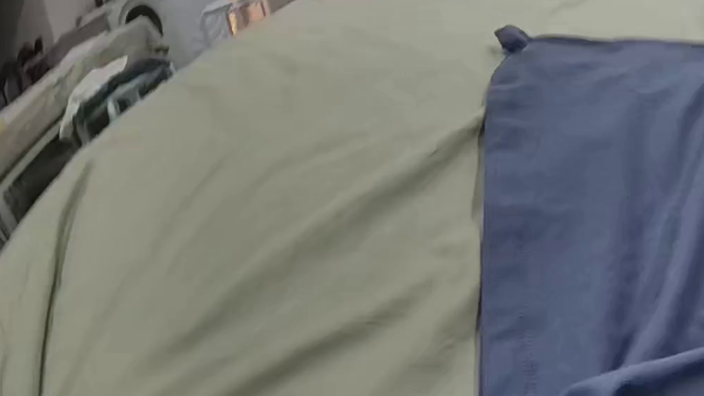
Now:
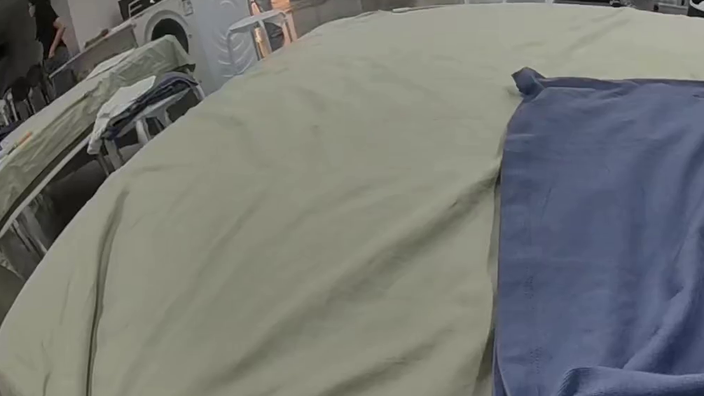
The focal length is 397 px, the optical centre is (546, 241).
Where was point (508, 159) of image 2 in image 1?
[494, 108]
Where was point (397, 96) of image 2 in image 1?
[374, 56]
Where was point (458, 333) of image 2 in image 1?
[440, 286]
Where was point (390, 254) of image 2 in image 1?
[363, 206]
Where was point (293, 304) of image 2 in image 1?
[254, 263]
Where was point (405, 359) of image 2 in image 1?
[379, 317]
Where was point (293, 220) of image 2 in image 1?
[259, 177]
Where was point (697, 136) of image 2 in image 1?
[691, 90]
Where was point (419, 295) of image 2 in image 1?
[395, 247]
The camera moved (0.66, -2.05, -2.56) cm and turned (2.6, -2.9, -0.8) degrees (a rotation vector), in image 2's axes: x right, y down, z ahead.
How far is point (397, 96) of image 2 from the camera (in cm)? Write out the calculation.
Same point in image 1: (374, 56)
Lens distortion: too large to triangulate
Depth by eye ≈ 44.4 cm
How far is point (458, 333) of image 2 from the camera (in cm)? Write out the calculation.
Same point in image 1: (440, 286)
Lens distortion: small
With the camera's turn undone = (440, 286) rotated by (-2.6, 2.9, 0.8) degrees = (460, 302)
Shift in y = 302 - 333 = -31 px
Pixels from centre = 302 - 241 = 61 px
Depth = (focal length · move down - pixels from centre · move ahead) / shift = (397 · (-2.05) - 61 · (-2.56)) / (-31) = (-813.85 - (-156.16)) / (-31) = -657.69 / (-31) = 21.2 cm
